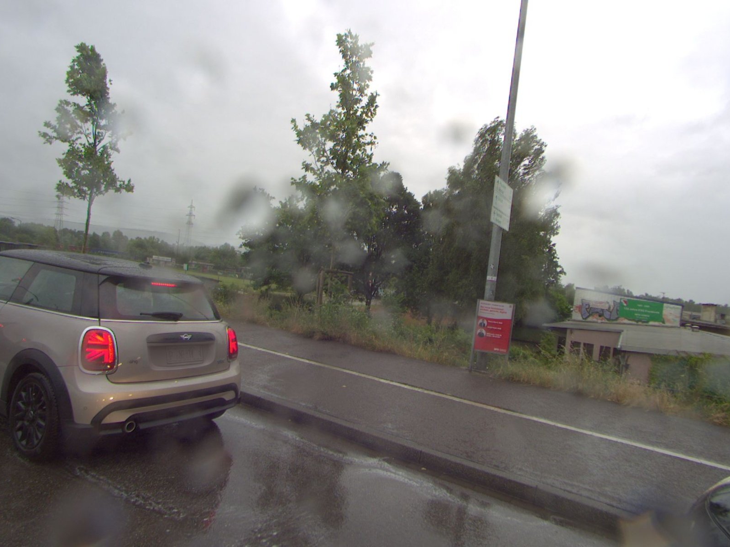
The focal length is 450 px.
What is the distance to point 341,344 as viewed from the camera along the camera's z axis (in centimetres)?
917

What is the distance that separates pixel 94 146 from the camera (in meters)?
17.4

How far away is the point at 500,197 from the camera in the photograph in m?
7.74

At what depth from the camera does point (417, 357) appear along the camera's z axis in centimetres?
870

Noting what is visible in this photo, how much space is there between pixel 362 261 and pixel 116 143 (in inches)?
961

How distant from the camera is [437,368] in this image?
26.1ft

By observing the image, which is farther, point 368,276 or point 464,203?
point 368,276

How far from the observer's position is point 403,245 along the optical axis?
1559 inches

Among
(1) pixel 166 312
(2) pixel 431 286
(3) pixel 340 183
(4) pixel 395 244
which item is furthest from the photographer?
(4) pixel 395 244

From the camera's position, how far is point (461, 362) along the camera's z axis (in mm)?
8784

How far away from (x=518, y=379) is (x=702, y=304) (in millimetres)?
62230

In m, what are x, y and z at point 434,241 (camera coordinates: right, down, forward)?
(5.78, -2.55, 37.57)

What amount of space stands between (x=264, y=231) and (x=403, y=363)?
37.3 m

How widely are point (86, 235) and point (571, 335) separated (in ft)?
109

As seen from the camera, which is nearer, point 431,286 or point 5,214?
point 5,214

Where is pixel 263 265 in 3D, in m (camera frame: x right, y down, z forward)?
(-9.58, -0.73, 42.19)

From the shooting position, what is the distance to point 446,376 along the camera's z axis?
24.3ft

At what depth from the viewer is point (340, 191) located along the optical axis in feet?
34.8

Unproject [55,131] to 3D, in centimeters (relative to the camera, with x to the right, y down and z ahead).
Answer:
(-1120, -496, 1626)

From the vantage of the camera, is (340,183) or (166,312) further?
(340,183)

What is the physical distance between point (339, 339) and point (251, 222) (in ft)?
122

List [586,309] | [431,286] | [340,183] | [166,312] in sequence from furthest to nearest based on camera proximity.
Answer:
1. [586,309]
2. [431,286]
3. [340,183]
4. [166,312]

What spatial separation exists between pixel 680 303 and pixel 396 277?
1230 inches
